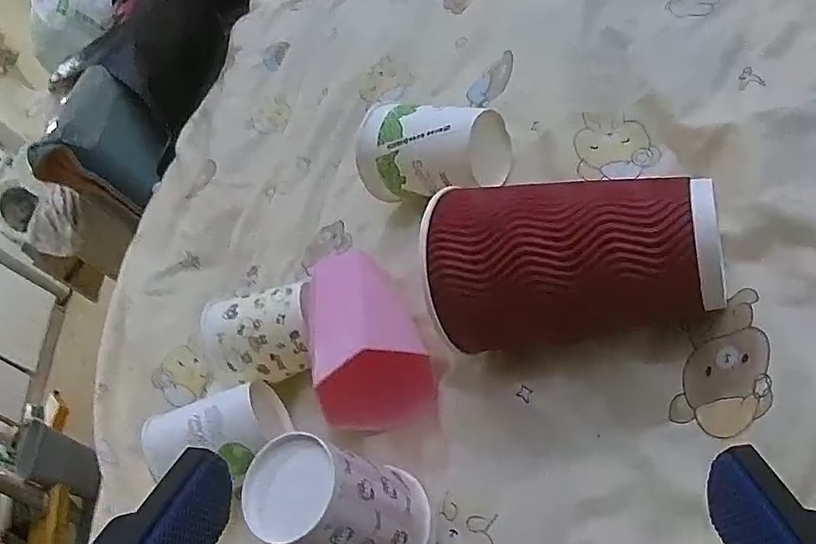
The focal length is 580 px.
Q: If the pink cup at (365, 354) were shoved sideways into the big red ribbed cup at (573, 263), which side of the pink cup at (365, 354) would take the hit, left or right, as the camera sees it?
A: Right
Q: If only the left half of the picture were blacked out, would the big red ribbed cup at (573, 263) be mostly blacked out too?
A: No
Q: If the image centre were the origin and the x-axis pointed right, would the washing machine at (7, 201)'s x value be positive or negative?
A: Negative
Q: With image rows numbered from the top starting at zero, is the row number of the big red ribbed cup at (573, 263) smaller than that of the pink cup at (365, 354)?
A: Yes
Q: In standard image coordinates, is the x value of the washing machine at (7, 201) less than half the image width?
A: Yes
